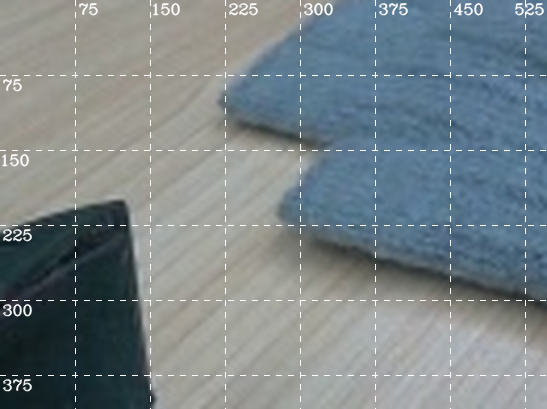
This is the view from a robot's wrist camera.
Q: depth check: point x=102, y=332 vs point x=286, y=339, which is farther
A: point x=286, y=339
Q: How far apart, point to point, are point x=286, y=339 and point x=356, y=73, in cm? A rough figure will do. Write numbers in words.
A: seven centimetres
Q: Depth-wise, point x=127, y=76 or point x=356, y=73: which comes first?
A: point x=356, y=73
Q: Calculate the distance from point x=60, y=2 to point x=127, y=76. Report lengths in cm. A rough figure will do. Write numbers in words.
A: five centimetres
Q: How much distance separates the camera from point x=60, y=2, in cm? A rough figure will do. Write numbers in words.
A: twenty-eight centimetres
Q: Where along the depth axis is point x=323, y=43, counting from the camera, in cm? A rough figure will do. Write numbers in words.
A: twenty-two centimetres
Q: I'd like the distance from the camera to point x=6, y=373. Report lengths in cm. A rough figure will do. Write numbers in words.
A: eight centimetres
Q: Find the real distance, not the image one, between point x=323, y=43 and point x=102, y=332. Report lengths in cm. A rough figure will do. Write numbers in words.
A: fourteen centimetres
